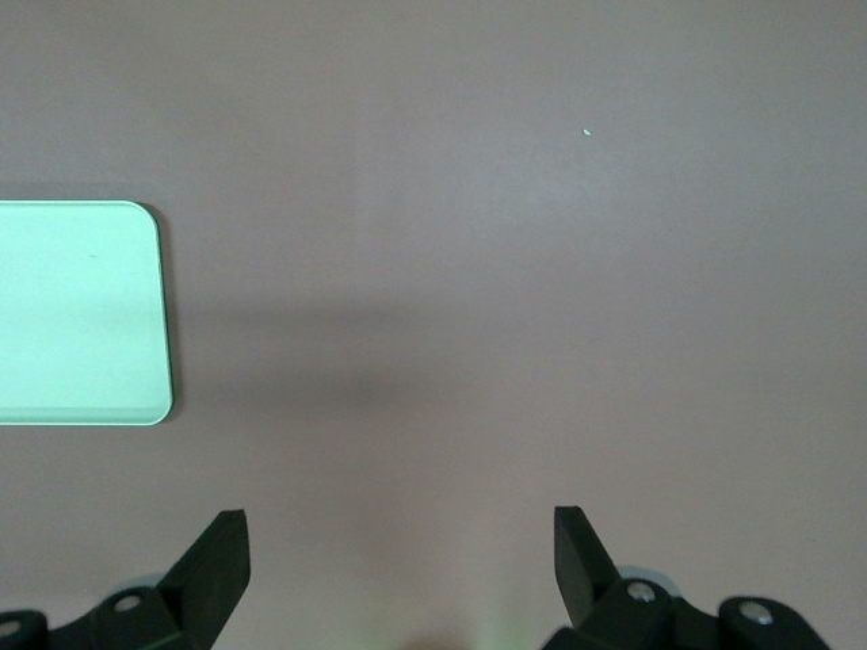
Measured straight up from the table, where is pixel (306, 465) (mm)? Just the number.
0
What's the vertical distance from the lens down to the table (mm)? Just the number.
596
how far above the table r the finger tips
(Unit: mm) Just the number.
447
